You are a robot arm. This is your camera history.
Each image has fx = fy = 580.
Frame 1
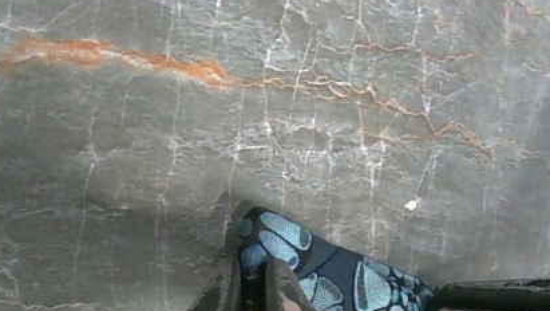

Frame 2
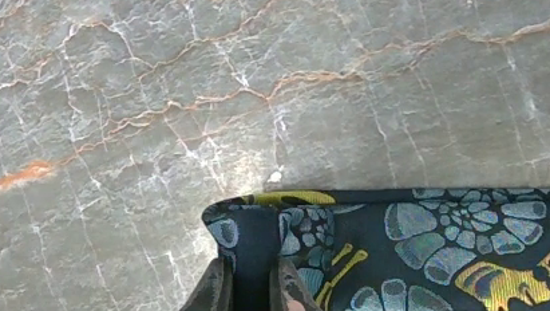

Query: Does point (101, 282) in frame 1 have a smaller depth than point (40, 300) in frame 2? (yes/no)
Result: Yes.
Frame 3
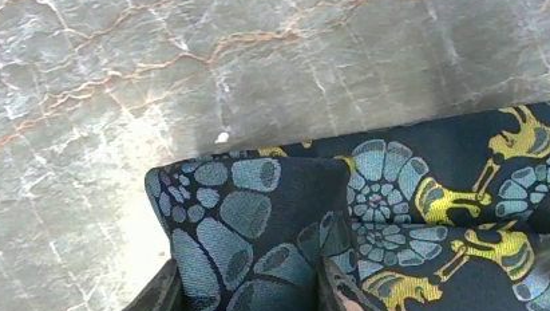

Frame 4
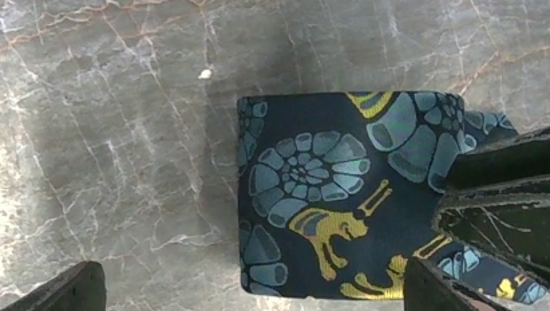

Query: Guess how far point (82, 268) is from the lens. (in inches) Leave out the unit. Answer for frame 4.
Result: 5.2
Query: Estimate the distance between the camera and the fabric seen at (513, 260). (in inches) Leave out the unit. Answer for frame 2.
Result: 6.8
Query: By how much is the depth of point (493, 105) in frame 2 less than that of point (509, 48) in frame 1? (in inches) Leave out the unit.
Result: 1.4
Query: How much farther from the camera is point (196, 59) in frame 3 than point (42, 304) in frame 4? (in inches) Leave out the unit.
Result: 3.5
